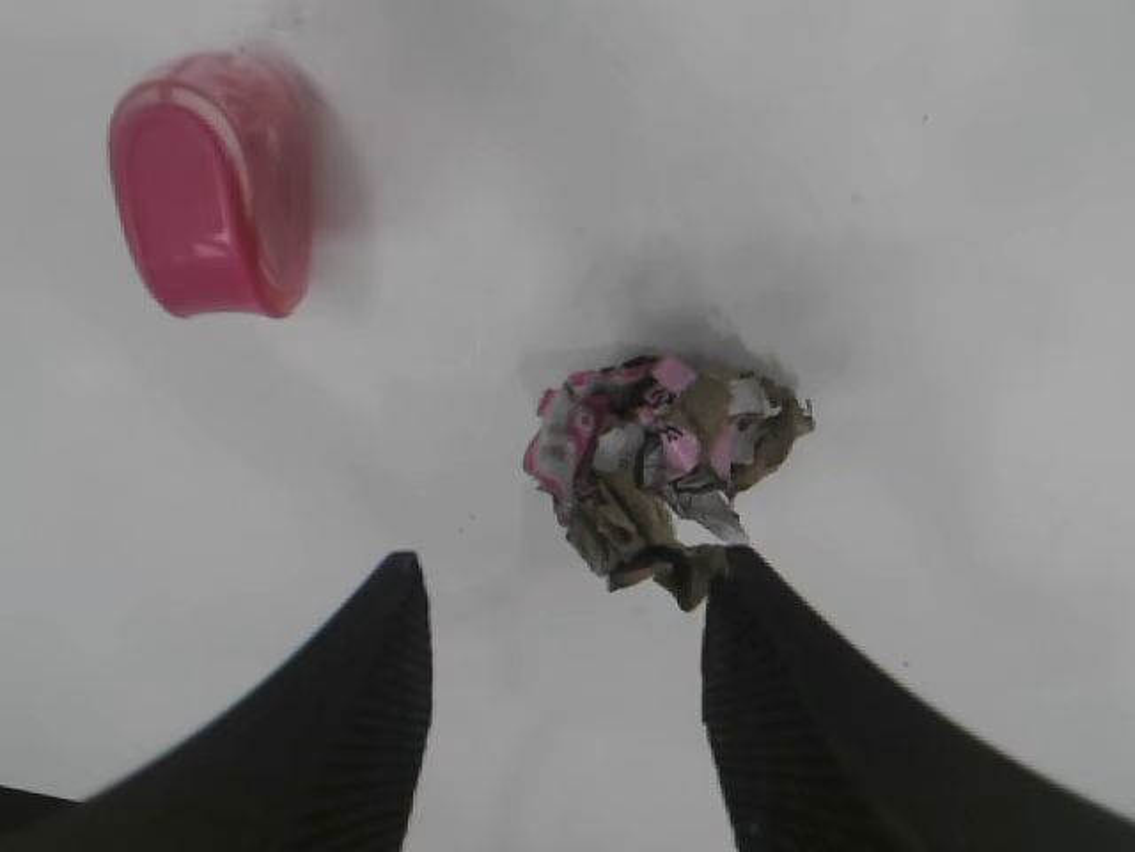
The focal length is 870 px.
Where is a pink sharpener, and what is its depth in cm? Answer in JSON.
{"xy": [217, 183], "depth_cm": 12.0}
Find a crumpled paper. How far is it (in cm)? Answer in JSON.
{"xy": [660, 464], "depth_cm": 15.7}
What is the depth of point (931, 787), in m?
0.066
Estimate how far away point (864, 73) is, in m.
0.149
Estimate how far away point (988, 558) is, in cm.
18.5
